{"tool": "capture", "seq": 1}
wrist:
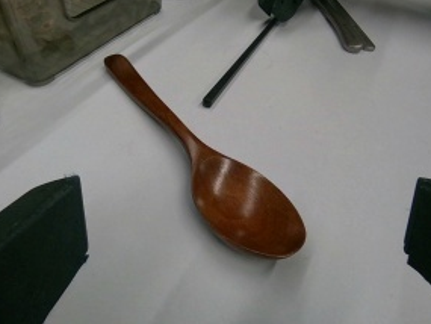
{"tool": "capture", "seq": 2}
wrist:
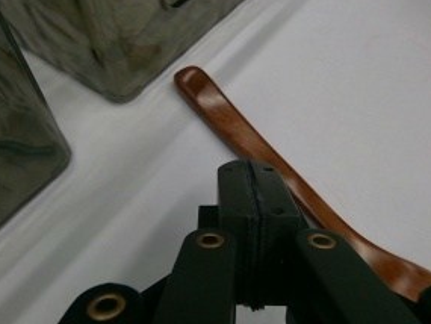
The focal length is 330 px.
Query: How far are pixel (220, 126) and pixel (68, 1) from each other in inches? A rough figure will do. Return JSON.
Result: {"value_in": 3}
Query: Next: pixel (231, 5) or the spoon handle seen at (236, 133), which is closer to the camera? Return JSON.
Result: {"value": "spoon handle seen at (236, 133)"}
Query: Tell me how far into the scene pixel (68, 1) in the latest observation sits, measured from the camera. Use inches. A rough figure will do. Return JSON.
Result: {"value_in": 5}
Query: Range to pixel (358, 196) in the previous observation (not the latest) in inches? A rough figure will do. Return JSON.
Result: {"value_in": 7}
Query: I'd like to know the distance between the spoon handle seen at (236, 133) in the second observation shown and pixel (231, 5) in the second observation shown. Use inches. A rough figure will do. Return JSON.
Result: {"value_in": 4}
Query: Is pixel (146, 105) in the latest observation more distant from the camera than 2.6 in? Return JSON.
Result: {"value": true}
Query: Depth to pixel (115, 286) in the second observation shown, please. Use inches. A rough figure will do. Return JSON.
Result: {"value_in": 2}
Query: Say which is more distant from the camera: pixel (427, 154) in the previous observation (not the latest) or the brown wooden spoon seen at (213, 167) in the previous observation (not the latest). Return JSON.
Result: {"value": "pixel (427, 154) in the previous observation (not the latest)"}
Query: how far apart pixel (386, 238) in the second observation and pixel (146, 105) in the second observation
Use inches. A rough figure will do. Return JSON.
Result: {"value_in": 5}
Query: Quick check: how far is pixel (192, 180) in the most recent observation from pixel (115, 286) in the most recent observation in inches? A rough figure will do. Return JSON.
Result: {"value_in": 3}
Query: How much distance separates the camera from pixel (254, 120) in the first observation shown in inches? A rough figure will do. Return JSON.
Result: {"value_in": 9}
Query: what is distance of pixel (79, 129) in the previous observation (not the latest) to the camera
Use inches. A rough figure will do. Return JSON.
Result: {"value_in": 8}
